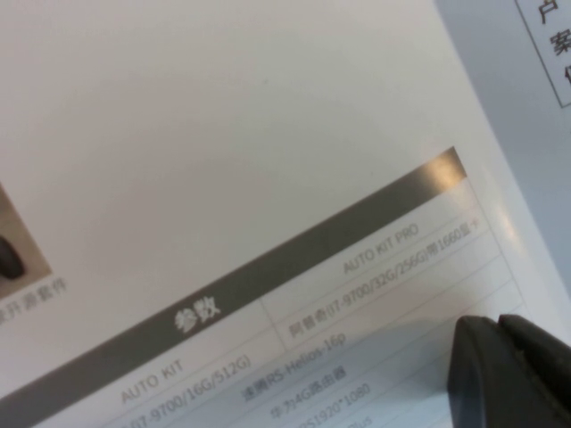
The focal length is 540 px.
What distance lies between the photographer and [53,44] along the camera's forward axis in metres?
0.102

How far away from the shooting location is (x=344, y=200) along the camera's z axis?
0.373 ft

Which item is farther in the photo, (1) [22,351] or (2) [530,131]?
(2) [530,131]

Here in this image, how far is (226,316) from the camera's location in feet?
0.353

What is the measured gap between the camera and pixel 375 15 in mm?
117

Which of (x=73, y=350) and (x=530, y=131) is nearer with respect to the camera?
(x=73, y=350)

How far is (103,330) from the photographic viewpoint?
10.3cm

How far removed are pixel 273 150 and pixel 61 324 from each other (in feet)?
0.173

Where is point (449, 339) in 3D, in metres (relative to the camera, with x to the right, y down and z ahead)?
(0.037, 0.026, 0.119)

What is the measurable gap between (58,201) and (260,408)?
0.056 m

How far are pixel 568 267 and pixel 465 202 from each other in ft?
0.104

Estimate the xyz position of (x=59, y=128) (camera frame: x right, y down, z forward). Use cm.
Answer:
(-4.2, -1.7, 10.2)

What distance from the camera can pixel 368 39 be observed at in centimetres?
11.6

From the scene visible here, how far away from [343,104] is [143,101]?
0.135 feet

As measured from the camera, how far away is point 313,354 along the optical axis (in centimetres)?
11.1

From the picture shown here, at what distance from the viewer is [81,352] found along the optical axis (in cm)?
10.2

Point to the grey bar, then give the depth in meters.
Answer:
[268,268], 0.110 meters
